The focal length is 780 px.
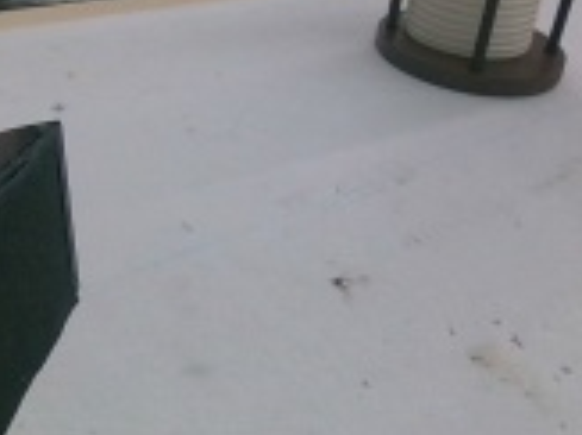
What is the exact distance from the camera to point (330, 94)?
1.246 ft

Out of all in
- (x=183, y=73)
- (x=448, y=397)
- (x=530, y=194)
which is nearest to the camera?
(x=448, y=397)

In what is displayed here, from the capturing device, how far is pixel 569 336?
0.815ft

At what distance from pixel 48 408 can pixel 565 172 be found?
0.787 feet

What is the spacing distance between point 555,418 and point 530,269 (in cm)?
7.0

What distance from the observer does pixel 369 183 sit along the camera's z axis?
1.027ft

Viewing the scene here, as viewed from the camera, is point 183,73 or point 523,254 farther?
point 183,73

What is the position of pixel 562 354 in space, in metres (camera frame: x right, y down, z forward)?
(0.084, 0.042, 0.240)

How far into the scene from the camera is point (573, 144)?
364mm

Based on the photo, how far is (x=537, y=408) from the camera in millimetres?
222

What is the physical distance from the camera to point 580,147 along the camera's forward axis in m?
0.36

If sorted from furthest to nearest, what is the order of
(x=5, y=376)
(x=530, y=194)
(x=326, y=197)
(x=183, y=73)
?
(x=183, y=73) → (x=530, y=194) → (x=326, y=197) → (x=5, y=376)

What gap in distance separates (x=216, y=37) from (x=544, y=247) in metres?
0.22

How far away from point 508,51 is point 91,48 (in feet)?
0.72

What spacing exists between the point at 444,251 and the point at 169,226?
9.8 cm

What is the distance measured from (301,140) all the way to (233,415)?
6.17 inches

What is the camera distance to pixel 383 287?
0.26 metres

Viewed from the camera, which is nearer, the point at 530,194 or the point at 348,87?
the point at 530,194

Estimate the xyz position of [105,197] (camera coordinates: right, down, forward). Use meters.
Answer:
(-0.067, -0.007, 0.282)

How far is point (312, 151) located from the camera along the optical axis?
1.082ft

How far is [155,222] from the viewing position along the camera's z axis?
0.27 m

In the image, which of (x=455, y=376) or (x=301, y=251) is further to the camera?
(x=301, y=251)

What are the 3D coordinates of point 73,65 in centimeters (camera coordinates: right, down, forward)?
(-10.5, -7.3, 37.1)
